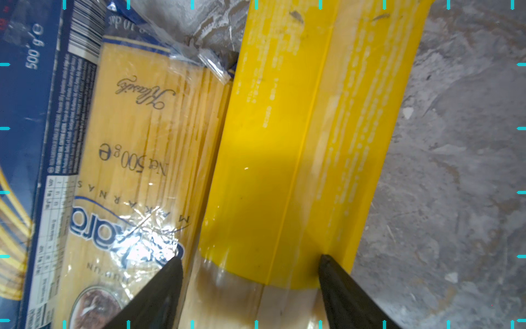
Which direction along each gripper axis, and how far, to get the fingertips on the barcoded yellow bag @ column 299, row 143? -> 0.024 meters to the right, 0.056 meters up and 0.019 meters forward to reach the barcoded yellow bag @ column 299, row 143.
